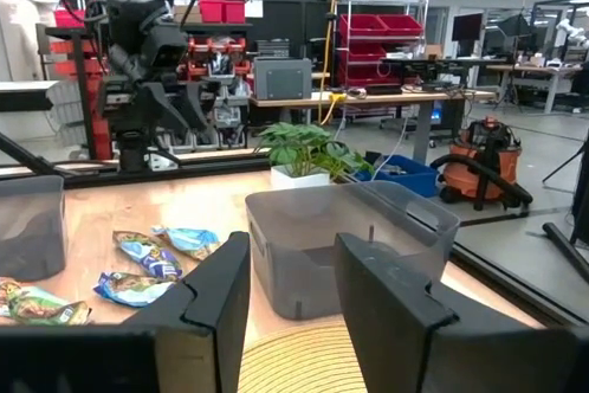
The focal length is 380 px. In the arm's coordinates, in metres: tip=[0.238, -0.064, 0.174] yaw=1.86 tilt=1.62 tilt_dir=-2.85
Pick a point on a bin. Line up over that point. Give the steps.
Bin: at (374, 210)
Going straight down, the gripper lands: below the image
Gap right in the image: about 0.137 m
Gap up in the image: about 0.355 m
Image right, in the arm's axes = (cos(yaw), sin(yaw)) = (cos(1.86), sin(1.86)) = (-0.285, 0.958)
Image up, in the arm's axes = (-sin(yaw), cos(yaw)) = (-0.958, -0.285)
Move = gap right * image right + gap up * image up = 0.137 * (-0.285, 0.958) + 0.355 * (-0.958, -0.285) = (-0.379, 0.030) m
New position = tip + move = (0.238, -0.064) + (-0.379, 0.030) = (-0.141, -0.034) m
Distance to move = sqrt((-0.379)^2 + 0.030^2) = 0.380 m
Lined up before moving (within 0.02 m)? 0.380 >= 0.02, so no
